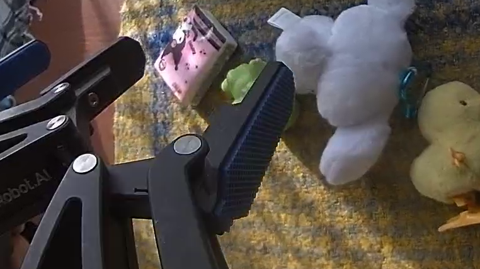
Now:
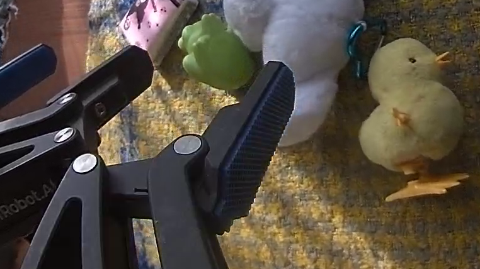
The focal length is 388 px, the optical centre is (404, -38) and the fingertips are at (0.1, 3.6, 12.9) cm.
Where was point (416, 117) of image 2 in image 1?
[470, 156]
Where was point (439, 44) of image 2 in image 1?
out of view
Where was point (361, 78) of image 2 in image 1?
[410, 119]
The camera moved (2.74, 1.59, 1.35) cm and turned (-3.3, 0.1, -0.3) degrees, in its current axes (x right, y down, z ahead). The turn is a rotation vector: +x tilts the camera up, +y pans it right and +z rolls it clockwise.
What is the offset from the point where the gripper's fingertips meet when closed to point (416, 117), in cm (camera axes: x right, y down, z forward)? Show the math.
Same point in image 1: (470, 156)
Lens distortion: too large to triangulate
Depth by eye: about 18.1 cm
Right of the camera: about 0.6 cm
Down from the camera: about 7.7 cm
From the fingertips = (right, down, depth) - fingertips = (0.6, 7.7, 18.1) - (0.1, 3.6, 12.9) = (0.5, 4.1, 5.2) cm
Is that point where the fingertips would close? no
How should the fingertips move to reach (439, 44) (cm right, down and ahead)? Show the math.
Same point in image 1: out of view, so can't triangulate
Depth by eye: about 22.8 cm
Right of the camera = (x - centre x) * depth / focal length = (439 - 404) * 22.8 / 388 = 2.1 cm
Down from the camera = (y - centre y) * depth / focal length = (44 - (-38)) * 22.8 / 388 = 4.8 cm
From the fingertips = (right, down, depth) - fingertips = (2.1, 4.8, 22.8) - (0.1, 3.6, 12.9) = (2.0, 1.2, 9.9) cm
Is that point where the fingertips would close? no
